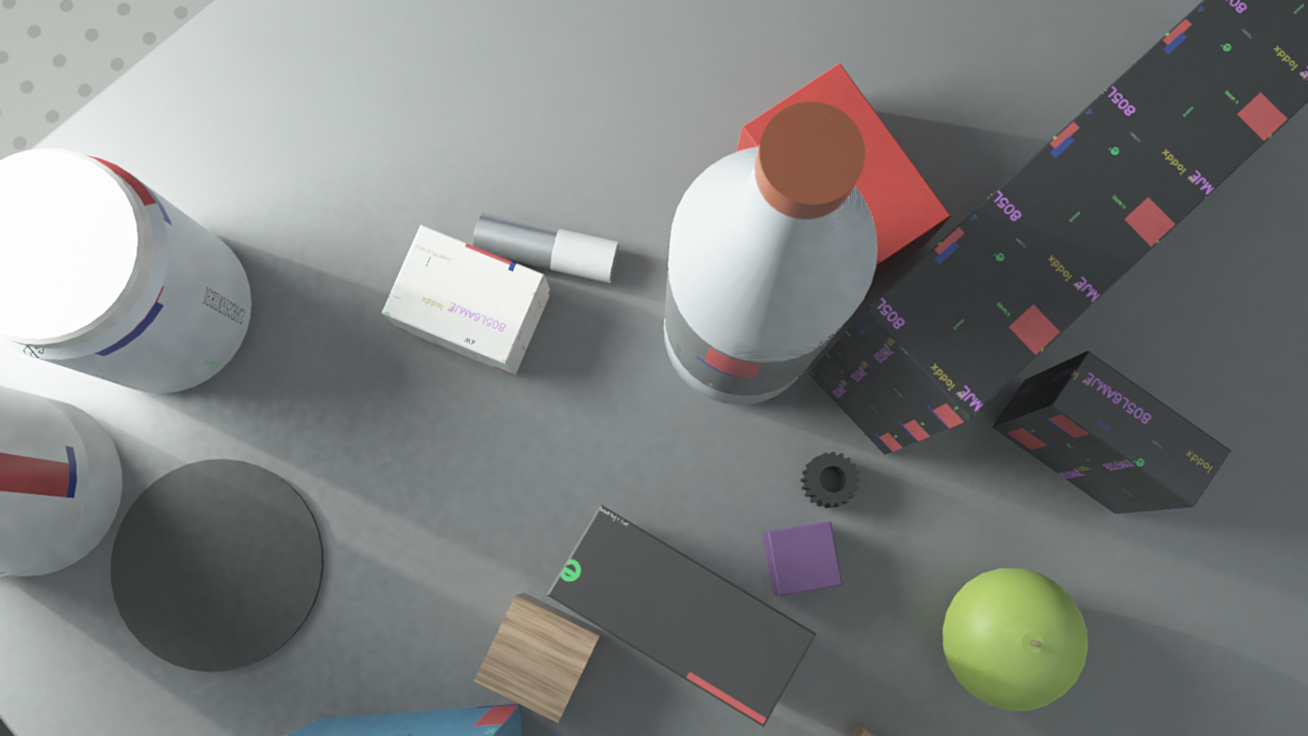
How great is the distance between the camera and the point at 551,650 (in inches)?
24.00

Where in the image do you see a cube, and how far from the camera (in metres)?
(538, 656), 0.609 metres

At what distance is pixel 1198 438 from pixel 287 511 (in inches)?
16.64

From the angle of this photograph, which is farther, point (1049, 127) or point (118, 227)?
point (1049, 127)

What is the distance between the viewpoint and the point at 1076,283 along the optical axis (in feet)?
1.628

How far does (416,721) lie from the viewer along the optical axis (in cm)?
60.3

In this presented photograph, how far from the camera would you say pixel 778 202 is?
15.04 inches

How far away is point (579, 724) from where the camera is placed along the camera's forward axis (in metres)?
0.647

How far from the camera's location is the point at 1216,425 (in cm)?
66.8

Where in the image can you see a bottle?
(769, 257)

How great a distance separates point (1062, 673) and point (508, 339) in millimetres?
294

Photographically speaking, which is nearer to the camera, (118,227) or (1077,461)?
(118,227)

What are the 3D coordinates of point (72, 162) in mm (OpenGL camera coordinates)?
(-234, 83, -537)

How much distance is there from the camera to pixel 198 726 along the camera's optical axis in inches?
25.42

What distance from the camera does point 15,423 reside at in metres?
0.561

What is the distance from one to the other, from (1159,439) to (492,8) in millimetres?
391

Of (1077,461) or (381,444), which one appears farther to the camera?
(381,444)

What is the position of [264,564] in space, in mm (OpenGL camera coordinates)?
(-190, -96, -652)

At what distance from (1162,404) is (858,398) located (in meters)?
0.131
